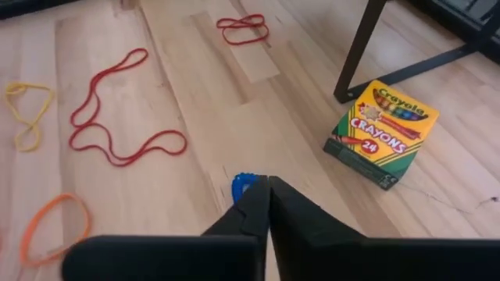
1. The box at x=380, y=132 — how wide is it in reality (centimeters)? Reply in plain English.
7.1 cm
